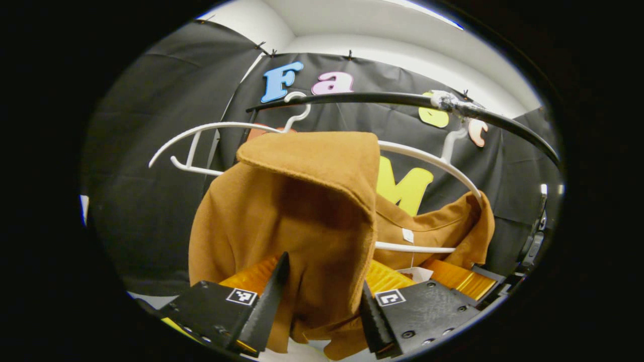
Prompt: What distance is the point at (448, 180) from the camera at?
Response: 50.0 cm

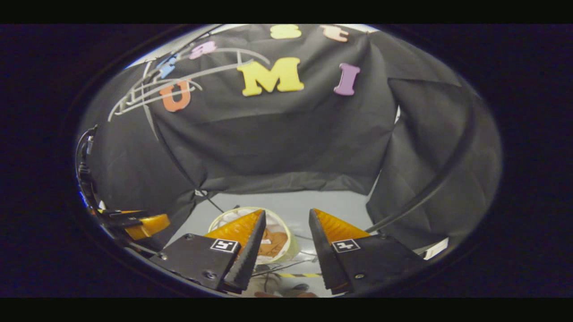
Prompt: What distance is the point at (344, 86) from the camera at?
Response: 71.5 cm

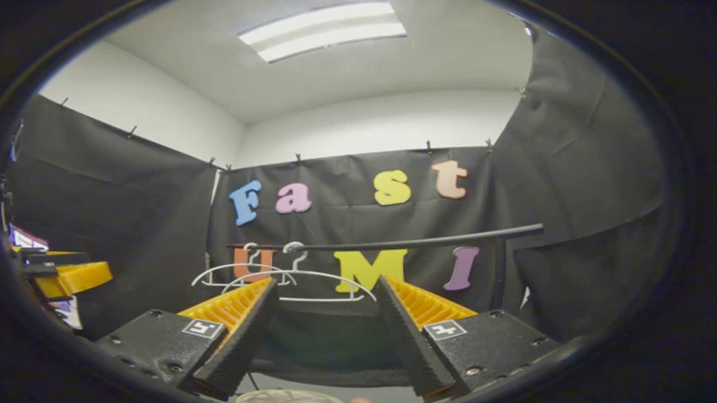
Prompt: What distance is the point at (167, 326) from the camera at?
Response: 5.5 cm

